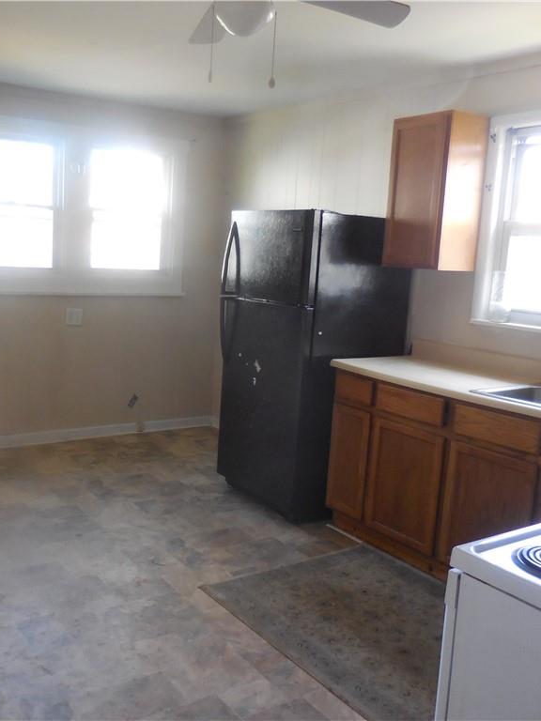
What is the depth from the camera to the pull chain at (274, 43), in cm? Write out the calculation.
Edge pixels: (274, 11), (272, 89)
Physical size across the line of sight ≈ 25.1 cm
Apparent size = √((274 - 272)² + (89 - 11)²) = 78 px
Focal length ≈ 690 px
Depth = focal length × physical size / apparent size = 690 × 25.1 / 78 = 222.0 cm
